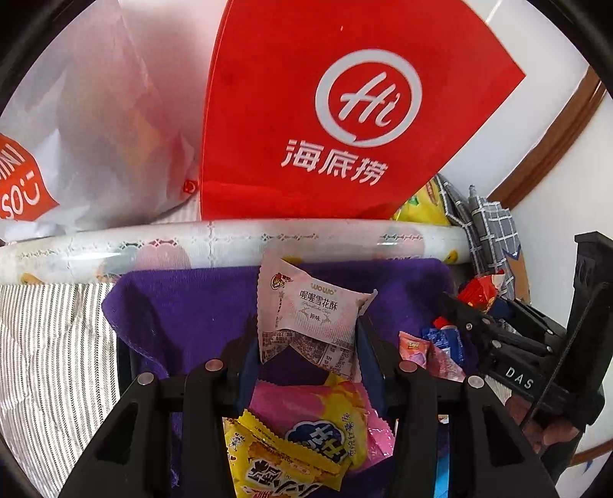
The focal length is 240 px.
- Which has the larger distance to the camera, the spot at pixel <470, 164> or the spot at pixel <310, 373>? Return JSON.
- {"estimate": "spot at pixel <470, 164>"}
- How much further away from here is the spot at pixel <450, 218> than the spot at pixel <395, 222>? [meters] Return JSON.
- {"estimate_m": 0.10}
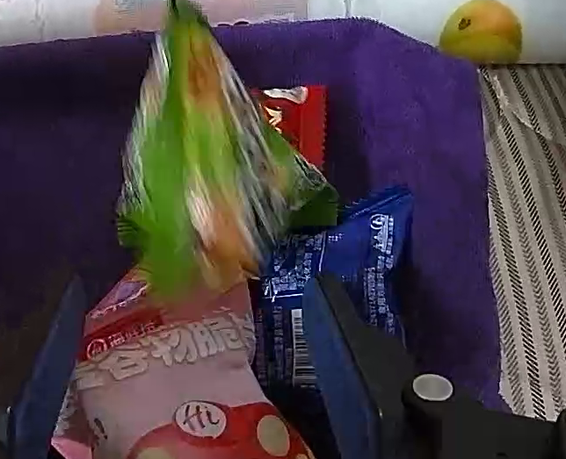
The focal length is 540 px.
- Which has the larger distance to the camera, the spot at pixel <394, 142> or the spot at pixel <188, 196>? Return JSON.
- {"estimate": "spot at pixel <394, 142>"}
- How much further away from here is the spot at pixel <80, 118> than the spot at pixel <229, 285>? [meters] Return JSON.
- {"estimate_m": 0.07}
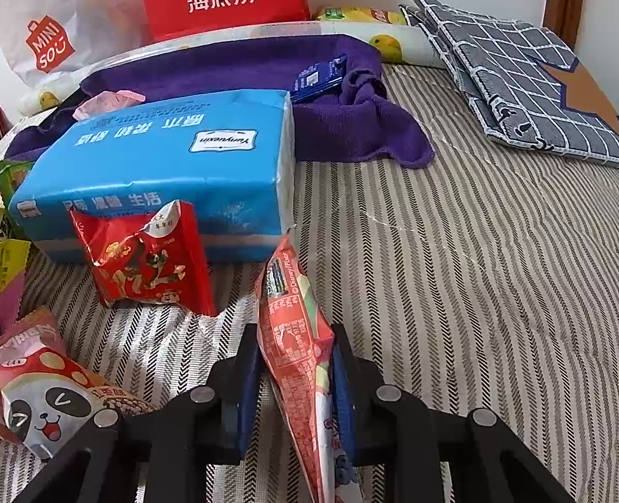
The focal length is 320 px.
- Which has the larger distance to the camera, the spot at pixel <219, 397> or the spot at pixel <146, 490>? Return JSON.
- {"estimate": "spot at pixel <219, 397>"}
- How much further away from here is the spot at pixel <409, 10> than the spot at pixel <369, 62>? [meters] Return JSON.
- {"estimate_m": 0.10}
